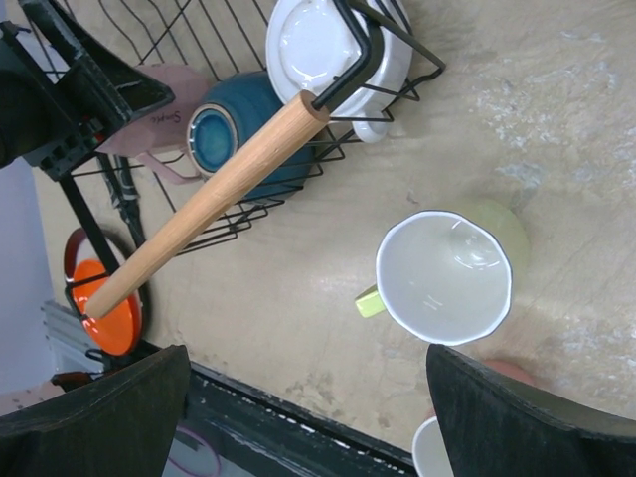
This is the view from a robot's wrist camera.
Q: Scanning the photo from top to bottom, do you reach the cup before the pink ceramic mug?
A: No
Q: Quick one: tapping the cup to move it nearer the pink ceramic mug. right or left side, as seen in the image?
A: Right
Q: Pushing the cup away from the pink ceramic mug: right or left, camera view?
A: Right
